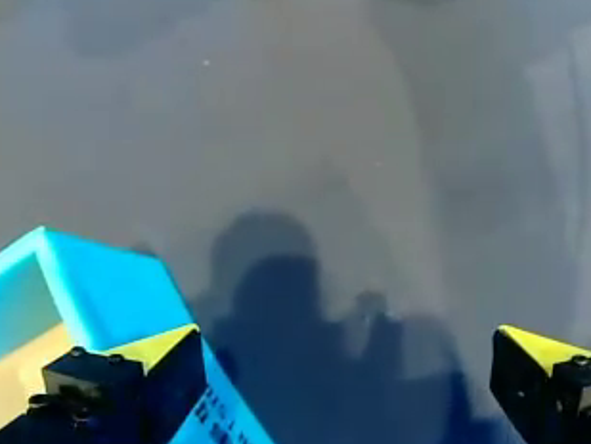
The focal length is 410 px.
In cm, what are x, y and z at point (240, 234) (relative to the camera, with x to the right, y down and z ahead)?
(-3.8, 0.9, 27.7)

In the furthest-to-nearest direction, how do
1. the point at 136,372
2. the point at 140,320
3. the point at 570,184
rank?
the point at 570,184
the point at 140,320
the point at 136,372

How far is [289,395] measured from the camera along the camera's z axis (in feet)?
0.85

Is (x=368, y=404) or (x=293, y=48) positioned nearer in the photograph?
(x=368, y=404)

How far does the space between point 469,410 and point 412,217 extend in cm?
15.4

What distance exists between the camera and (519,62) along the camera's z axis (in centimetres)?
30.4

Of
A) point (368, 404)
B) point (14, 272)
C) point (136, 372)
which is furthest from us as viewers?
point (368, 404)

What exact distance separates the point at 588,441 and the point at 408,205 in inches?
9.41

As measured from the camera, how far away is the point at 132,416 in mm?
72

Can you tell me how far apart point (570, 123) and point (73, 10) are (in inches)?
18.80

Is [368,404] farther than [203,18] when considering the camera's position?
No

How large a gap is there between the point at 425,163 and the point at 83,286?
9.48 inches

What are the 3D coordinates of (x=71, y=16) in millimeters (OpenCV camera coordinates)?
(-219, -182, 303)

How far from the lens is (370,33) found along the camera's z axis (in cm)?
30.3

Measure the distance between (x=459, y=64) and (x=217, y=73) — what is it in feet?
0.66

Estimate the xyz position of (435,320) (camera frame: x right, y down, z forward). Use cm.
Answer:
(9.7, 7.2, 27.0)

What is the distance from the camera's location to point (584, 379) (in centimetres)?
5.9

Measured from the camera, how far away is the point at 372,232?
0.915 ft

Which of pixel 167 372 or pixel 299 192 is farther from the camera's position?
pixel 299 192

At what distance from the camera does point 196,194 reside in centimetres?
28.1

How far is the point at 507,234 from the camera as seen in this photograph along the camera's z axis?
28.0 centimetres

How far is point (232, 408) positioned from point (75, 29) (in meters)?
0.33

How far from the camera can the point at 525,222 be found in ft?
0.92
